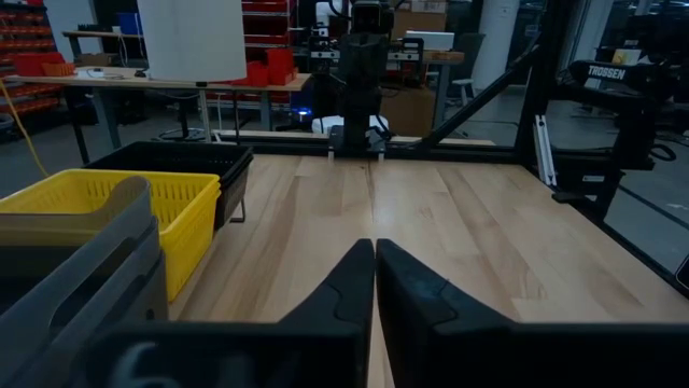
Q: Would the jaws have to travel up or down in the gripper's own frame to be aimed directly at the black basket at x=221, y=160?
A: down
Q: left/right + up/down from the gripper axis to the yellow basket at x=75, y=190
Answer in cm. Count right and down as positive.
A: [-28, 5]
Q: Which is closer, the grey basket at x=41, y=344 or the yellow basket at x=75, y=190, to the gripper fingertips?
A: grey basket
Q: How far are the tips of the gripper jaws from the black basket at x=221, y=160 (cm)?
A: 39
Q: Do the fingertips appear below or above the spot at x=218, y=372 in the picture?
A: above
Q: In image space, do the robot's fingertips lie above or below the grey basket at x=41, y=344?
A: above
